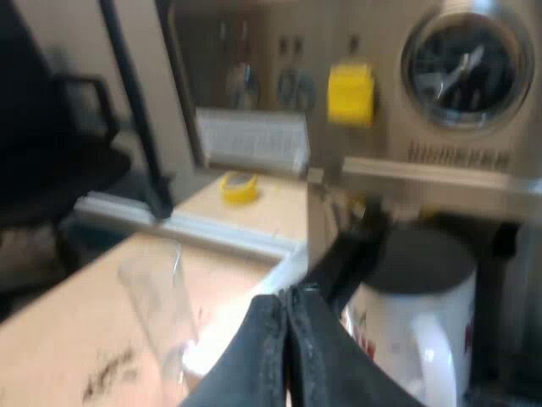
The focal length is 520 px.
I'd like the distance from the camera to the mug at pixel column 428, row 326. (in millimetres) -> Its depth is about 289 mm.
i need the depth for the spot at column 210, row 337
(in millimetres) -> Roughly 441 mm from the viewpoint.
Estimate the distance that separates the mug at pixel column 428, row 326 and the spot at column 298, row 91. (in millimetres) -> 149 mm
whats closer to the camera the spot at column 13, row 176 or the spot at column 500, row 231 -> That's the spot at column 500, row 231.
